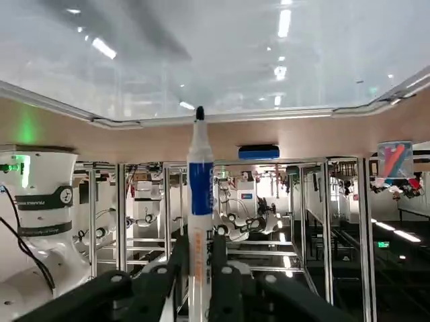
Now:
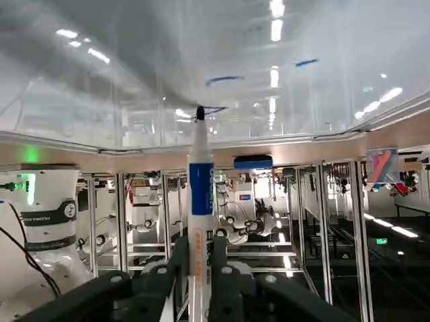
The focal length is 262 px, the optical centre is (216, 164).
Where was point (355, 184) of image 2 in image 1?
[363, 181]
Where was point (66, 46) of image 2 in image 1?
out of view
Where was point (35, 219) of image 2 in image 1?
[30, 203]
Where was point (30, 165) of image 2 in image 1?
[26, 146]
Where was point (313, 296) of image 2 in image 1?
on the gripper
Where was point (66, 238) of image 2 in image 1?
[61, 224]
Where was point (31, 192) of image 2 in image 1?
[25, 175]
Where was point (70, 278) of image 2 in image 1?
[64, 266]
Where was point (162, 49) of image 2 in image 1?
out of view
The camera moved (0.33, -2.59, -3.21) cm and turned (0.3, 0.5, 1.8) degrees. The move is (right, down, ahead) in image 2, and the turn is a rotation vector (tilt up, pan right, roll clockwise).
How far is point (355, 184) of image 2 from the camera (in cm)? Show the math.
Same point in image 1: (363, 181)
Lens distortion: small
Without the rotation = (363, 181) rotated by (-0.3, -0.5, -1.8) degrees = (361, 178)
Shift in x = 361 - 355 = 6 px, too small to triangulate
Depth ≈ 115.3 cm
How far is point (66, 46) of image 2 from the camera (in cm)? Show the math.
Same point in image 1: out of view, so can't triangulate
Depth ≈ 7.0 cm
